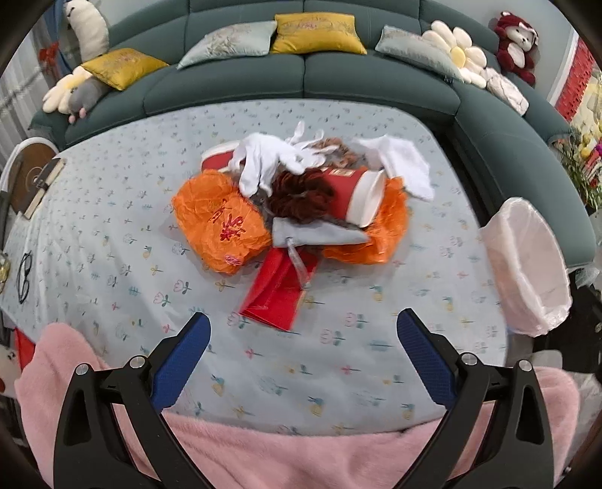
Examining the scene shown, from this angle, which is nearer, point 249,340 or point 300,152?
point 249,340

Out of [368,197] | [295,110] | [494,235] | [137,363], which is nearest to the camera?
[137,363]

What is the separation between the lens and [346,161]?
0.321 m

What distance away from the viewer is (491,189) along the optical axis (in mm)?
601

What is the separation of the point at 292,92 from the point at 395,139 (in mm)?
623

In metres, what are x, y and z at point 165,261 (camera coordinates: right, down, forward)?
(-0.171, 0.022, 0.255)

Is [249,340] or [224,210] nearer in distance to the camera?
[249,340]

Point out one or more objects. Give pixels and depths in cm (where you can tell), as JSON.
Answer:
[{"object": "grey pouch", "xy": [320, 233], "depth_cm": 23.9}, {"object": "tipped red paper cup", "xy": [358, 196], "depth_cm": 24.3}, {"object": "white napkin", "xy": [408, 164], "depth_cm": 32.4}, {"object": "lined bin", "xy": [527, 263]}, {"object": "red envelope", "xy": [277, 292], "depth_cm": 23.8}, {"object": "flowered tablecloth", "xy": [113, 241], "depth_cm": 26.6}]

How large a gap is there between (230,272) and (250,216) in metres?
0.065

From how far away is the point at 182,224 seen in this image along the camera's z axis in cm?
25.6

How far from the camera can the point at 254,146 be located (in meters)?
0.275

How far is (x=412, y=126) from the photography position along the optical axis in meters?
0.417

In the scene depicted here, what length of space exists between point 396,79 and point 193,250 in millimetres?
955

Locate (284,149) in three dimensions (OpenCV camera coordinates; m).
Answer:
(-0.023, -0.127, 0.289)

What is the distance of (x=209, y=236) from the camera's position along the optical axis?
9.64 inches

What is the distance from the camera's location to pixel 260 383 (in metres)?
0.195

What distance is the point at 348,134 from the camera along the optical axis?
1.259 ft

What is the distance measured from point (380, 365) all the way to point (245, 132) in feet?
1.380
